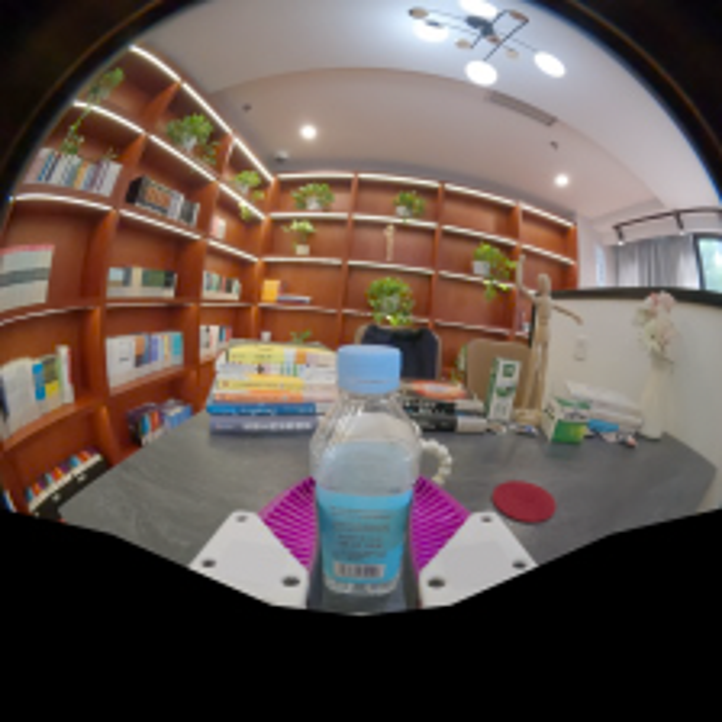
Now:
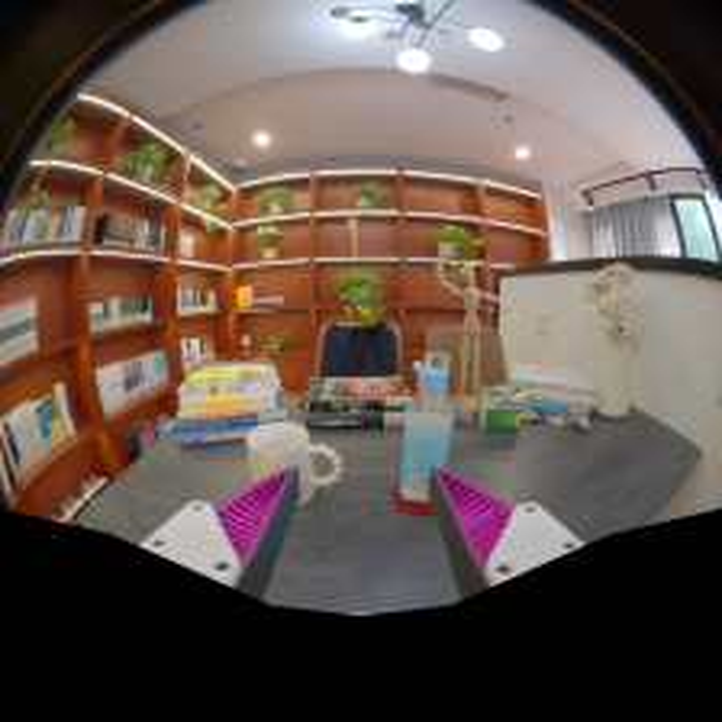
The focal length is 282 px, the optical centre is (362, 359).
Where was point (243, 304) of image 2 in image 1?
[268, 298]
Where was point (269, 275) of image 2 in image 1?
[298, 272]
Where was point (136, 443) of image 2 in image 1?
[139, 424]
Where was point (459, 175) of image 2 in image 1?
[498, 196]
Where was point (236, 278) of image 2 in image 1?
[264, 271]
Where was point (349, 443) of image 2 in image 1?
hidden
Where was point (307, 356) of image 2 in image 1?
hidden
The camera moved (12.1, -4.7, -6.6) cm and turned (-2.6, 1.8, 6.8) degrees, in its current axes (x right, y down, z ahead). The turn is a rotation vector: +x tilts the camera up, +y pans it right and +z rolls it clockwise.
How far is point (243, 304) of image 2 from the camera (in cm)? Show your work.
Same point in image 1: (268, 298)
Lens distortion: too large to triangulate
Estimated depth ≈ 256.3 cm
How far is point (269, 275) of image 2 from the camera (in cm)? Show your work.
Same point in image 1: (298, 272)
Lens distortion: too large to triangulate
Estimated depth ≈ 261.9 cm
